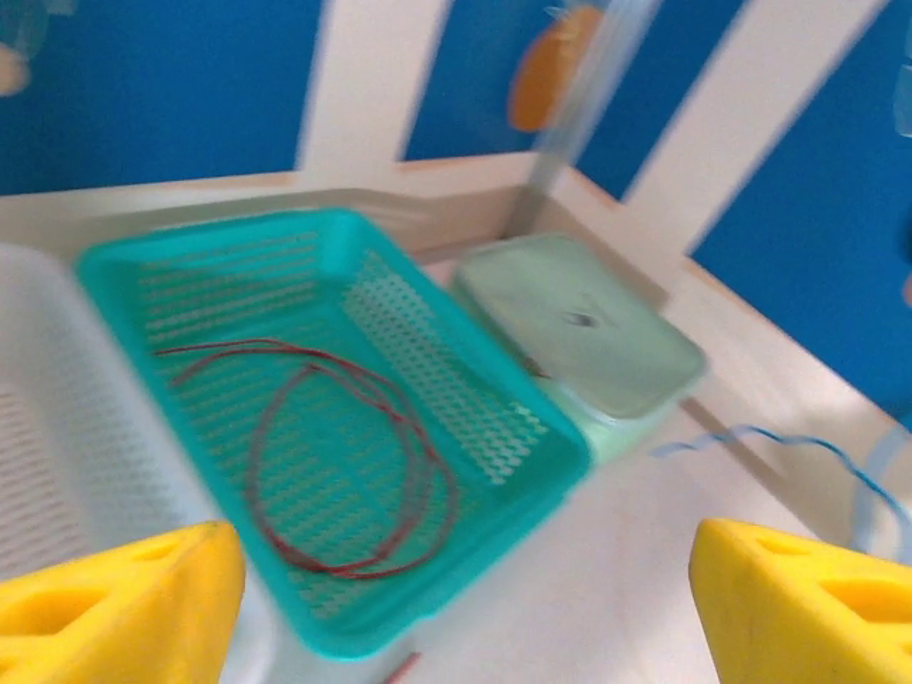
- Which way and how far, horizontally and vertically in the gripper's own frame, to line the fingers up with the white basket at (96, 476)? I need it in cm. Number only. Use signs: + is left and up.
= (24.0, -16.6)
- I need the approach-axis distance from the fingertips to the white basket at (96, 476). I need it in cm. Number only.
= 21.9
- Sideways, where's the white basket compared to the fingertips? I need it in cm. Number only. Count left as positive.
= 24.0
